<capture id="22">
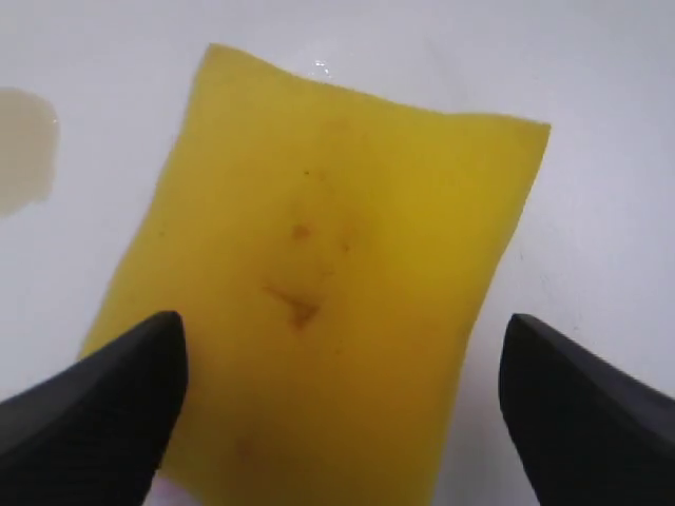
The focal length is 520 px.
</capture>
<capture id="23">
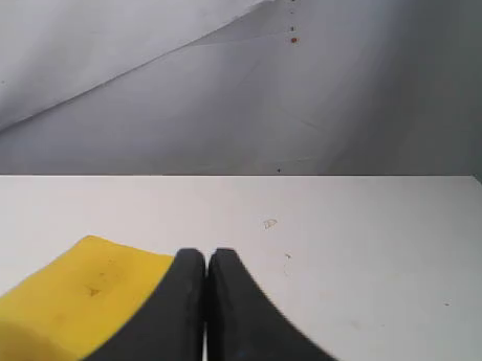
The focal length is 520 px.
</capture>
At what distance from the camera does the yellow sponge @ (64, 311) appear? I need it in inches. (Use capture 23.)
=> 14.0
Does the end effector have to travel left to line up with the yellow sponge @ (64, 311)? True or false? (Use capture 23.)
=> True.
